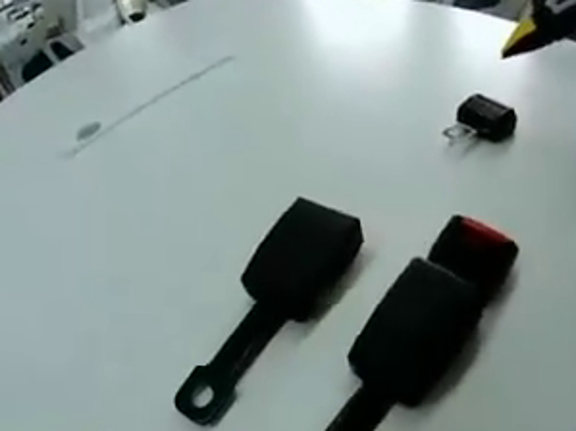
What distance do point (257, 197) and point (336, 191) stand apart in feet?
0.211

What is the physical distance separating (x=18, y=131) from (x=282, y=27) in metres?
0.484

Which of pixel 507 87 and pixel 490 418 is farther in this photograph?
pixel 507 87

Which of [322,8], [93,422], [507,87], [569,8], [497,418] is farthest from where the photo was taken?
[322,8]

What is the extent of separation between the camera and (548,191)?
0.971 ft

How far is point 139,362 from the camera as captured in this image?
23.8cm

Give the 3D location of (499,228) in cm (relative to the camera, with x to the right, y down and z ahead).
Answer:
(15.6, 0.6, 27.4)

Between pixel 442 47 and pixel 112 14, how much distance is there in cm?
200.1

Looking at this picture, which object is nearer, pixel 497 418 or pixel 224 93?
pixel 497 418

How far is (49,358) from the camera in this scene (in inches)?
9.78

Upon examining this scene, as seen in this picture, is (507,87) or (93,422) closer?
(93,422)

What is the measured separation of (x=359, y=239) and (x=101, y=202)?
9.92 inches

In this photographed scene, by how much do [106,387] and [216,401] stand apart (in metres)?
0.080

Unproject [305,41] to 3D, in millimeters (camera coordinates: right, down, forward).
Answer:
(23, -275, 601)

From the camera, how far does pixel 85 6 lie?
173.5cm

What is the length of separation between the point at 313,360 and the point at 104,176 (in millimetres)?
303

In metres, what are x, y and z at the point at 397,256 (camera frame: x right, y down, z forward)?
(0.074, 0.027, 0.269)

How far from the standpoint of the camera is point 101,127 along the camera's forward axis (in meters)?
0.494

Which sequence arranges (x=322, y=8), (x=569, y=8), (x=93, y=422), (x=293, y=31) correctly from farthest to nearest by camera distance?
(x=322, y=8), (x=293, y=31), (x=569, y=8), (x=93, y=422)

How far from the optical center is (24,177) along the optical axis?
448 mm

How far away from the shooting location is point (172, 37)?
74.6 cm

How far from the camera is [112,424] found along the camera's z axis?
0.682 feet

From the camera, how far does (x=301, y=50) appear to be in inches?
22.38
